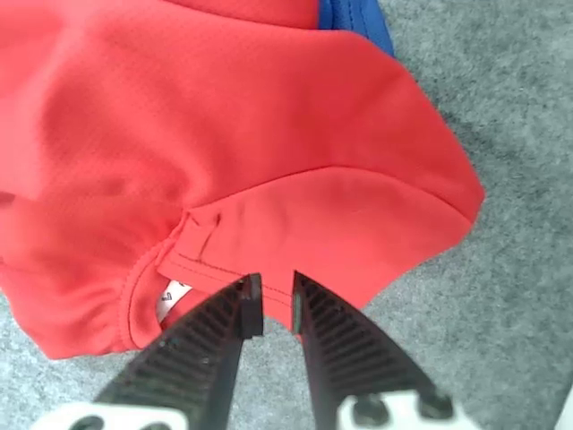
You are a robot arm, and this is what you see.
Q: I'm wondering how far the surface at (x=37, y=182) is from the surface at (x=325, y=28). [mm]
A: It comes to 119 millimeters.
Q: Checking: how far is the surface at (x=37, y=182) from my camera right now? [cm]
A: 10.0 centimeters, roughly.
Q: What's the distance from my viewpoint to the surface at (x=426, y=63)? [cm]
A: Looks like 17.5 centimeters.
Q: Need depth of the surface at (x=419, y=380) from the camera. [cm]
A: Depth: 8.3 centimeters.
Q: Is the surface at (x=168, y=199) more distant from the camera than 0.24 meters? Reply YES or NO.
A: NO
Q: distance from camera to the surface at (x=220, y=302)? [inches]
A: Estimated at 4.5 inches.
